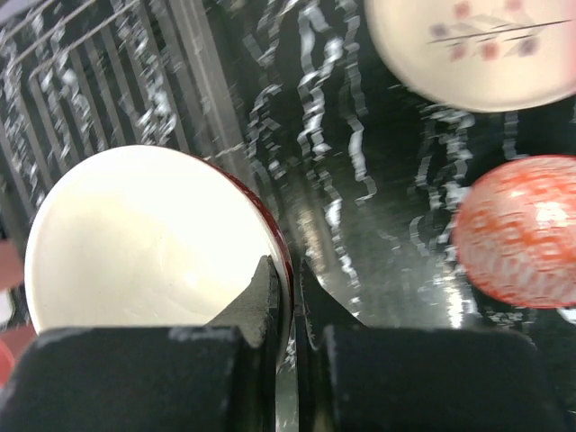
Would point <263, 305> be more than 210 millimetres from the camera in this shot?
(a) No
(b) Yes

a

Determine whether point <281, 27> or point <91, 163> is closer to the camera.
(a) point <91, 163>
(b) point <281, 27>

a

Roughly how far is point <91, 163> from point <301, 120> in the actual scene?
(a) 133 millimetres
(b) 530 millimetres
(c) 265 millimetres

c

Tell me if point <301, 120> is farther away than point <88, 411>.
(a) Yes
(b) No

a

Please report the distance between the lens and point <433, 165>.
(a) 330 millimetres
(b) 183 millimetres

a

